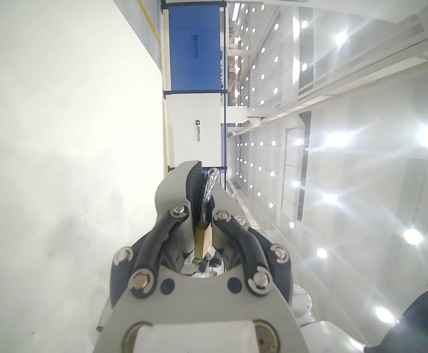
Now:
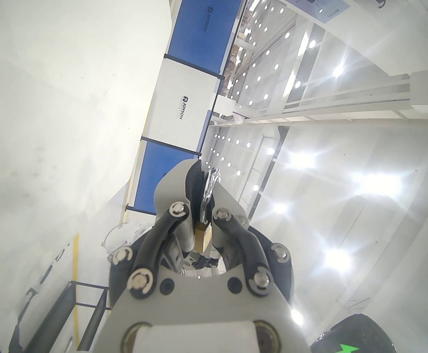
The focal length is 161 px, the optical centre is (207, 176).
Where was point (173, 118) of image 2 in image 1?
[191, 143]
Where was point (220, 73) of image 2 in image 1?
[222, 88]
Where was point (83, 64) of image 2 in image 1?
[99, 135]
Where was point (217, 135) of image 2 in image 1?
[239, 144]
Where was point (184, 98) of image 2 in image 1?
[196, 122]
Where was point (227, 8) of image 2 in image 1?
[210, 30]
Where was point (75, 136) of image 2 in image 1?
[108, 187]
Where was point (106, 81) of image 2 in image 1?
[120, 139]
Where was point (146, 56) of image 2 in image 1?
[147, 106]
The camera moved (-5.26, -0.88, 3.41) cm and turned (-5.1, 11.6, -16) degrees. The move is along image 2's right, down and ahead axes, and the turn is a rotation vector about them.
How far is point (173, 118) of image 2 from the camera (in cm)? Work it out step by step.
In image 1: (191, 143)
Lens distortion: small
With the camera's turn undone = (191, 143) rotated by (5.1, -11.6, 16) degrees = (169, 118)
Parallax in x = 169 - 173 = -4 px, too small to triangulate
Depth ≈ 294.0 cm
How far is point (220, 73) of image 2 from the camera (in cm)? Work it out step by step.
In image 1: (222, 88)
Lens distortion: small
With the camera's turn undone = (222, 88) rotated by (5.1, -11.6, 16) degrees = (216, 73)
Parallax in x = 216 - 220 = -4 px, too small to triangulate
Depth ≈ 271.3 cm
